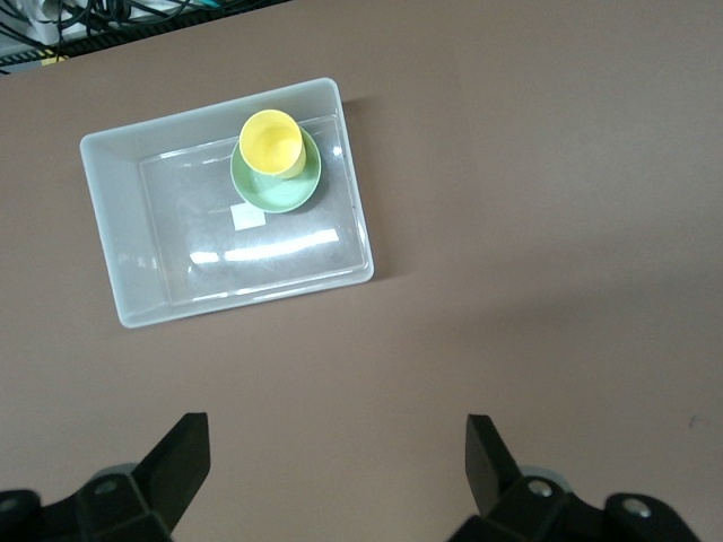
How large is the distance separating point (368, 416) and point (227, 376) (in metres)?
0.211

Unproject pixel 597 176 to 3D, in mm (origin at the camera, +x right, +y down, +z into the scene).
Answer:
(311, -133, 582)

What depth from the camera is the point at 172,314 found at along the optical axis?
1.889 feet

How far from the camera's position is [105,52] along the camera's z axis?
24.26 inches

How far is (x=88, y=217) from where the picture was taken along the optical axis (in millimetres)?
630

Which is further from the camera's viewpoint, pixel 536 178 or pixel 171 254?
pixel 171 254

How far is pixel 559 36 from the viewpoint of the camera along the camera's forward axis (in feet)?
1.887

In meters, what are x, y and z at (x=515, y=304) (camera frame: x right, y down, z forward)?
(0.206, 0.039, 0.598)

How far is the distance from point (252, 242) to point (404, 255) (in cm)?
21.5

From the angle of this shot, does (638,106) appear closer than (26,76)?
Yes

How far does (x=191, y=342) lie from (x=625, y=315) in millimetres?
607

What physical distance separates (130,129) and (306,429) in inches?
17.98

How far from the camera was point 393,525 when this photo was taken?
62.8 cm

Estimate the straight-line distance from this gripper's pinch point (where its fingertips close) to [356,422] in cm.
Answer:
48.1

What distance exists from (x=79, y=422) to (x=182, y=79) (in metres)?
0.526

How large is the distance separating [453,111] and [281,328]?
0.381 metres

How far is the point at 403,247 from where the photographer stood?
23.79 inches

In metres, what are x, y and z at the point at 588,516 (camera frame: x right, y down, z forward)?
(0.052, 0.056, 0.101)

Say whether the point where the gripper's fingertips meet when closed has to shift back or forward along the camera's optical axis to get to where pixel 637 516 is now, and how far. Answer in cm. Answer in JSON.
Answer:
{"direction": "back", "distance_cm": 7.2}

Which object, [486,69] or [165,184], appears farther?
[165,184]

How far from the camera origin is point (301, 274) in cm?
61.6

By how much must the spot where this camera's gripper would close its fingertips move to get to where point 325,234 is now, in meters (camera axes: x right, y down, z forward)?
(-0.044, -0.120, 0.446)

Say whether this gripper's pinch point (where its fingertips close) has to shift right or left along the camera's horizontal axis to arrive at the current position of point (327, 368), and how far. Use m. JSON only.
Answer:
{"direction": "left", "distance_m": 0.044}

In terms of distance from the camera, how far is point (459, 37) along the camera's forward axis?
22.97 inches

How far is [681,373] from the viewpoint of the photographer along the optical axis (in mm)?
590
